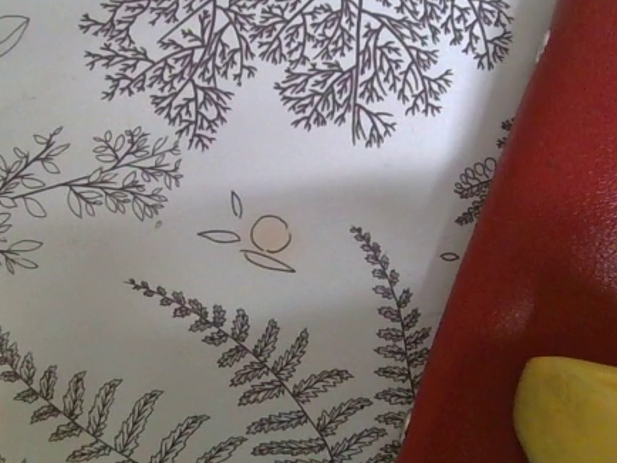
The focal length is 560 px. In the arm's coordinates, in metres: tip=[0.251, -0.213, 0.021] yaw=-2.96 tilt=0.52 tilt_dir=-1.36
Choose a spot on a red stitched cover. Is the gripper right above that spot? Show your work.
Red stitched cover: at (585, 267)
Going straight down, the gripper lands at: (267, 371)
Error right in the picture ≈ 0.051 m
Error up in the picture ≈ 0.019 m
Picture right, in the arm's axes = (cos(yaw), sin(yaw)) = (cos(-2.96), sin(-2.96)) = (-0.984, -0.181)
Picture up, in the arm's axes = (-sin(yaw), cos(yaw)) = (0.181, -0.984)
Move = error right × picture right + error up × picture up = 0.051 × (-0.984, -0.181) + 0.019 × (0.181, -0.984) = (-0.047, -0.028) m
Target = tip + move = (0.251, -0.213) + (-0.047, -0.028) = (0.204, -0.241) m
Length of the move = √((-0.047)² + (-0.028)²) = 0.055 m
Lined up (within 0.02 m)? 0.055 ≥ 0.02, so no
